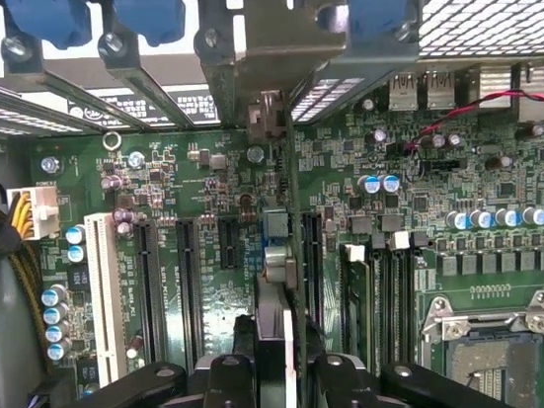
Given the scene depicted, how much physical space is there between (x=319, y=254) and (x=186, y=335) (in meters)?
0.08

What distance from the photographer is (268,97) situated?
124 mm

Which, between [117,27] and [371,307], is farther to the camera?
[371,307]

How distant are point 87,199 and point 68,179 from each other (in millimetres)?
13

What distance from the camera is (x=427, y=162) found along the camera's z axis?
19.7cm

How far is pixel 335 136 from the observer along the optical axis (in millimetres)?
196

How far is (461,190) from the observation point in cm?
20.3

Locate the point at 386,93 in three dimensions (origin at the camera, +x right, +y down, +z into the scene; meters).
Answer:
(0.052, -0.051, 0.181)

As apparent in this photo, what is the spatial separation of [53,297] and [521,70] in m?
0.24

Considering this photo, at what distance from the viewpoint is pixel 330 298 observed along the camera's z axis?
0.657 ft

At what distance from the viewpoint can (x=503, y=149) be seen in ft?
0.67

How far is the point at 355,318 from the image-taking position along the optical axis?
187mm

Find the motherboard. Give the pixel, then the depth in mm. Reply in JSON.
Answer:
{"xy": [188, 166], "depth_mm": 191}

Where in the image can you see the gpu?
(275,345)

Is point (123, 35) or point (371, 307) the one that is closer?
point (123, 35)

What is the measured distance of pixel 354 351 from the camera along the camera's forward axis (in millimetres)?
197

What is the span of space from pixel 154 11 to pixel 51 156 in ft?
0.47

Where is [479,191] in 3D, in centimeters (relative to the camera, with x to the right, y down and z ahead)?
(10.7, -0.7, 20.4)

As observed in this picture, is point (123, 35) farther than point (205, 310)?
No
